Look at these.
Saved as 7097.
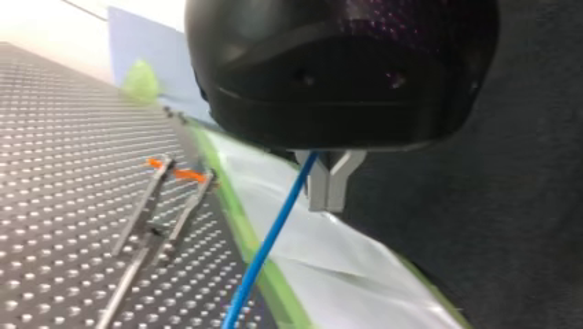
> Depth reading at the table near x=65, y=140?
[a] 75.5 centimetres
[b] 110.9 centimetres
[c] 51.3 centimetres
c
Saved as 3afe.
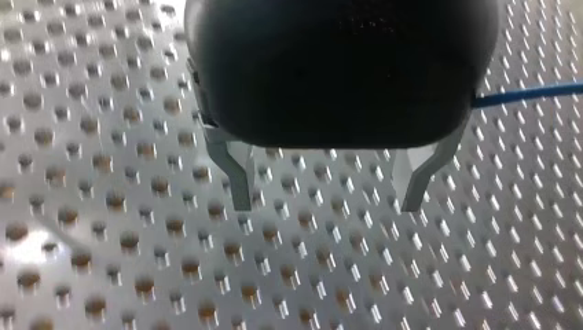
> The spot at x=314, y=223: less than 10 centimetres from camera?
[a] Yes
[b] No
b
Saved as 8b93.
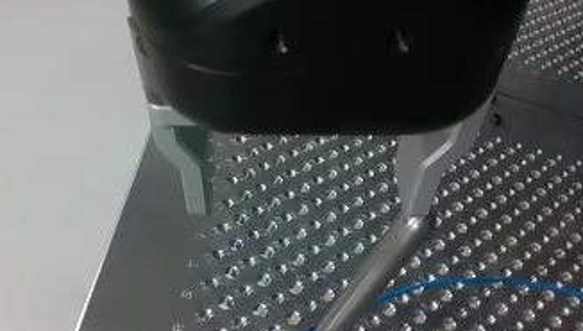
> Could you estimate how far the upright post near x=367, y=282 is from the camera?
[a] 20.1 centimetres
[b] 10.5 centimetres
a
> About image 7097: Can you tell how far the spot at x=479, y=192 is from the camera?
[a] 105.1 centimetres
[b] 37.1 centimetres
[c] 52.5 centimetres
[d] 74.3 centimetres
d
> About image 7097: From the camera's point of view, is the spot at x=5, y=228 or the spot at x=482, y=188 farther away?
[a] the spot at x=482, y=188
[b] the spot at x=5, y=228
a
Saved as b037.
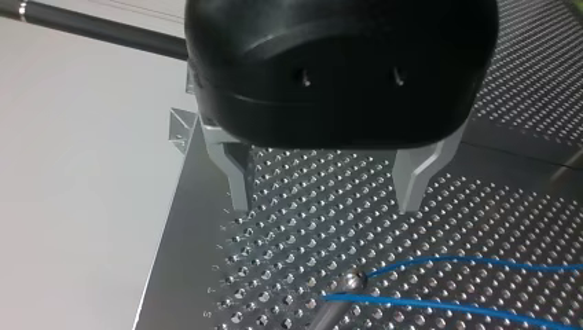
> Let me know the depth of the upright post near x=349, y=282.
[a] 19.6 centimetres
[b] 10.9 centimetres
a
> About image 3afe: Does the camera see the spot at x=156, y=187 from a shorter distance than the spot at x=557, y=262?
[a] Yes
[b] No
a
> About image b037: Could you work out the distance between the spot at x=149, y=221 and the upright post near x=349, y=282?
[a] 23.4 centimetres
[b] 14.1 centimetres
a
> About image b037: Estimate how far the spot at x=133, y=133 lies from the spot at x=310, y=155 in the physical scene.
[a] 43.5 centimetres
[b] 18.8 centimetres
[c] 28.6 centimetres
b
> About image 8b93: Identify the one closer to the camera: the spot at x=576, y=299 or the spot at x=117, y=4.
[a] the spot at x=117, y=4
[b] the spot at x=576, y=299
b
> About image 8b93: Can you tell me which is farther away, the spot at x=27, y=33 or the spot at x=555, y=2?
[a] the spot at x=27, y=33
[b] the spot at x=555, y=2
b
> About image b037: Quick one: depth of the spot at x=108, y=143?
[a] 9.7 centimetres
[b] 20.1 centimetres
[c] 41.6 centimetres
c
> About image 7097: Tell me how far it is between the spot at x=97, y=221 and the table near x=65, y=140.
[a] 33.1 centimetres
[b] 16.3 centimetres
b
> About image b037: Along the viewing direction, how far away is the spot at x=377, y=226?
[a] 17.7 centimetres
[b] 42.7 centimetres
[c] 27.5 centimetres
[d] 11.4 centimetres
b
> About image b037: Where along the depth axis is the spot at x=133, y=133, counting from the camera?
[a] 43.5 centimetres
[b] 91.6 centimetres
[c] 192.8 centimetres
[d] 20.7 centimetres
a
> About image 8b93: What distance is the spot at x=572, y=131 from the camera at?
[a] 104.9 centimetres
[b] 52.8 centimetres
b
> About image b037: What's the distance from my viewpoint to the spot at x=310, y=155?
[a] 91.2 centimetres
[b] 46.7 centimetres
b
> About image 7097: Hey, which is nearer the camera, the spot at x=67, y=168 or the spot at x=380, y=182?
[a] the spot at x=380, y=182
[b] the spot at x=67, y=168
b
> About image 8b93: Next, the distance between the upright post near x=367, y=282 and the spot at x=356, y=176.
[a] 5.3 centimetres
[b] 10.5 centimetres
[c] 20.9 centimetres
c
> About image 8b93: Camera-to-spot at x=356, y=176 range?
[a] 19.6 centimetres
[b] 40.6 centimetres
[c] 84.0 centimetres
b
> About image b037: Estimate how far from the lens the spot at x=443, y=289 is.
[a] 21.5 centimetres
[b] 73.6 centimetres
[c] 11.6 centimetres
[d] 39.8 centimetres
d
